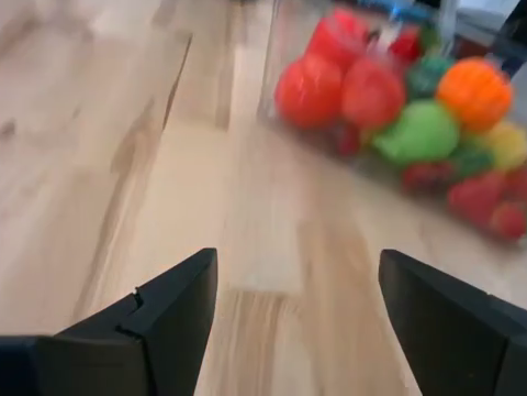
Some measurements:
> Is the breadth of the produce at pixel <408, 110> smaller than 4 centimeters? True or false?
False.
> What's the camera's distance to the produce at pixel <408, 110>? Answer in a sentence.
In camera coordinates, the produce at pixel <408, 110> has a depth of 25.0 centimeters.
